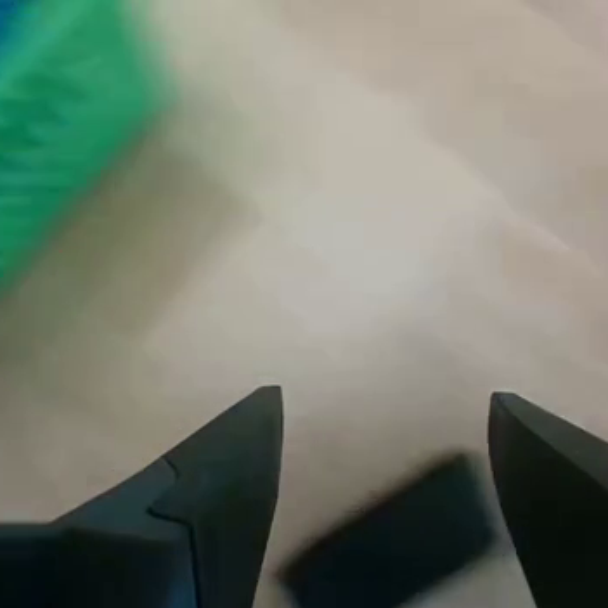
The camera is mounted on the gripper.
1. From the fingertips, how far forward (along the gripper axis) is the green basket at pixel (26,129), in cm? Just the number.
3.2
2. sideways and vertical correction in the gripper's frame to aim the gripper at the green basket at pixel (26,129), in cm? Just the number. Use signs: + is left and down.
[7.8, -5.0]
